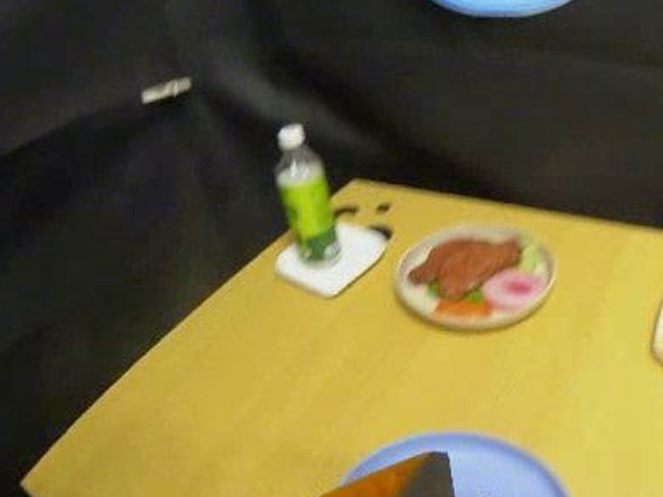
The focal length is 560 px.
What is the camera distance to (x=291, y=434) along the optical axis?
1.820ft

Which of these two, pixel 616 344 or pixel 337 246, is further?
pixel 337 246

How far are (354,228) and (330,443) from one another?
1.474ft

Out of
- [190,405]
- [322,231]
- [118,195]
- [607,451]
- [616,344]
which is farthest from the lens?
[118,195]

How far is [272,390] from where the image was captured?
0.62 metres

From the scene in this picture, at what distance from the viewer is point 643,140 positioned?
699 mm

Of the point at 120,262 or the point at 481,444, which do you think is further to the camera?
the point at 120,262

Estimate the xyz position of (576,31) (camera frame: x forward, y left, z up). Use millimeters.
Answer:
(668, -312, 351)

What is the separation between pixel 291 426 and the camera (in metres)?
0.57

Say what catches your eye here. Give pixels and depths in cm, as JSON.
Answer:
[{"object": "pale wooden table", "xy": [605, 420], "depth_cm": 46.5}, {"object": "food plate", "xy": [477, 275], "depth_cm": 69.2}, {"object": "bottle", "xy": [303, 197], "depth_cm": 75.6}]

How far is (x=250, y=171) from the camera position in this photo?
3.868 feet

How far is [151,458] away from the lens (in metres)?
0.56

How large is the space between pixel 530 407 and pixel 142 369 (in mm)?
490

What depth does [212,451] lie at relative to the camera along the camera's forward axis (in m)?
0.56

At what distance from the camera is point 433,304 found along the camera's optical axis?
0.68 meters

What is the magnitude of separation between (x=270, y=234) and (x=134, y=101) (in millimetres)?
451

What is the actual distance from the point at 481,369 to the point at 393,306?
0.557 feet

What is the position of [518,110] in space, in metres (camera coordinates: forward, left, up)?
(0.793, -0.272, 0.243)
